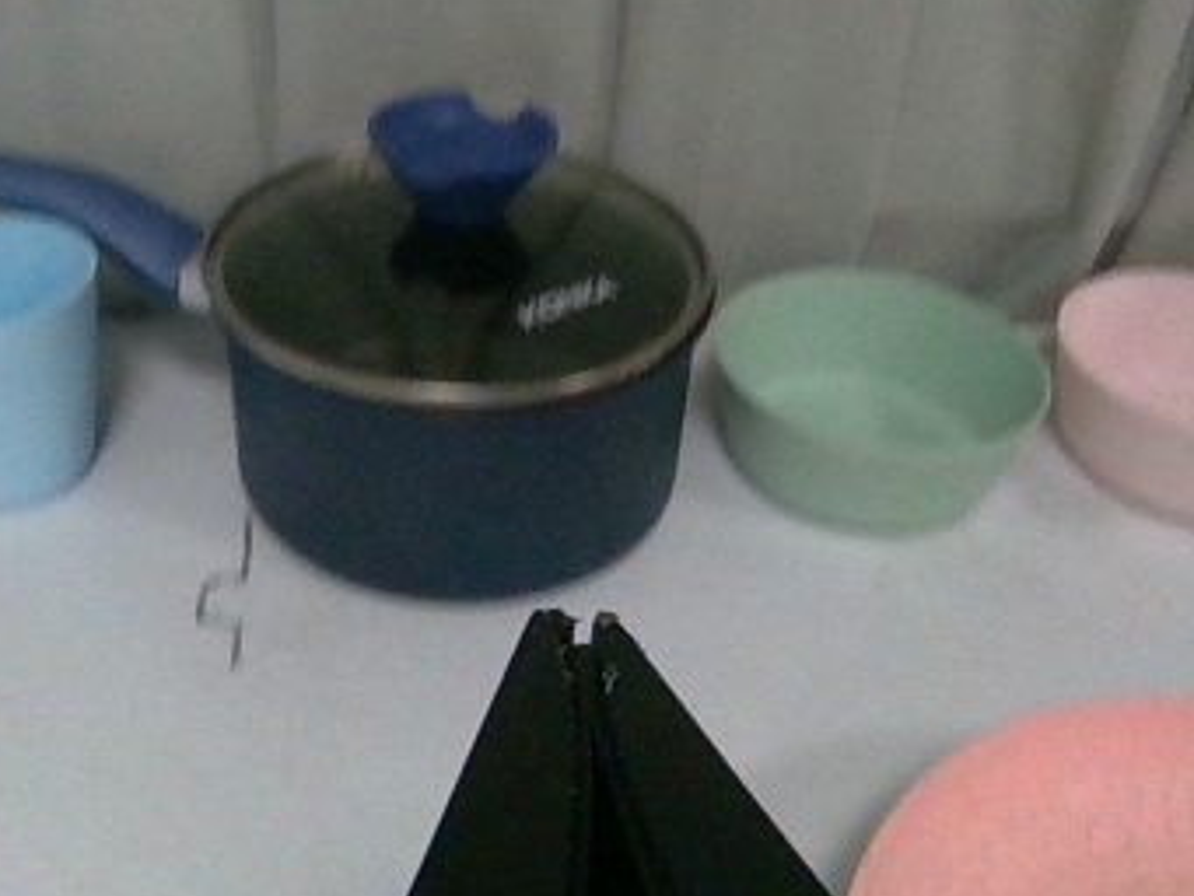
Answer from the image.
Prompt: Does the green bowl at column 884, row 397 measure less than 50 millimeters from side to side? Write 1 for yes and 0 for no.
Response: 0

